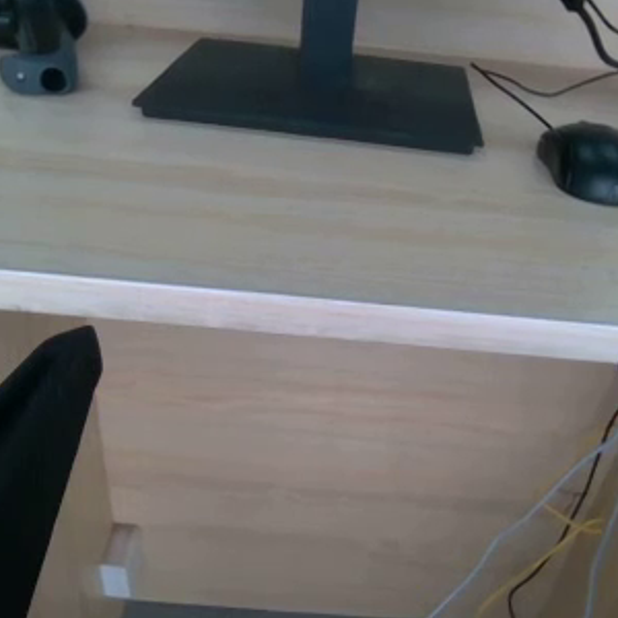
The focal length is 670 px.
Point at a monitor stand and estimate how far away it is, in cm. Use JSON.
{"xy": [310, 91], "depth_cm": 45.7}
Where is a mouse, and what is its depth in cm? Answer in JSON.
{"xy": [594, 159], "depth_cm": 36.7}
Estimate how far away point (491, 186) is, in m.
0.377
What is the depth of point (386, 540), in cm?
103.3
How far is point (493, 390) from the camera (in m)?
0.847
